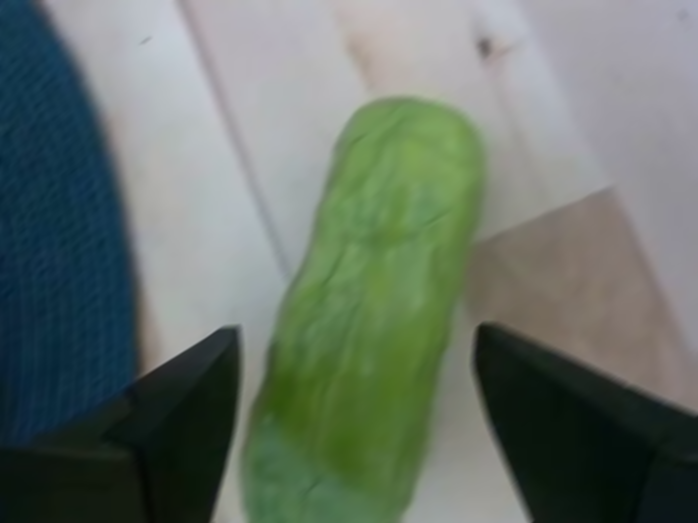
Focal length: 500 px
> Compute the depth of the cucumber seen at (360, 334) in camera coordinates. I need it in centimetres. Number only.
10.2
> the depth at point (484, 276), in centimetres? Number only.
13.8
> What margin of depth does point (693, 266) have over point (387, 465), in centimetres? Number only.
3.0
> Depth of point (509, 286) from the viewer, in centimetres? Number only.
13.7
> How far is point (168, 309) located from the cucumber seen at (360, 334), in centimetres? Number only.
7.8
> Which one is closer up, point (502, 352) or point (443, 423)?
point (502, 352)
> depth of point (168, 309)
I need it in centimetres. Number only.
15.2
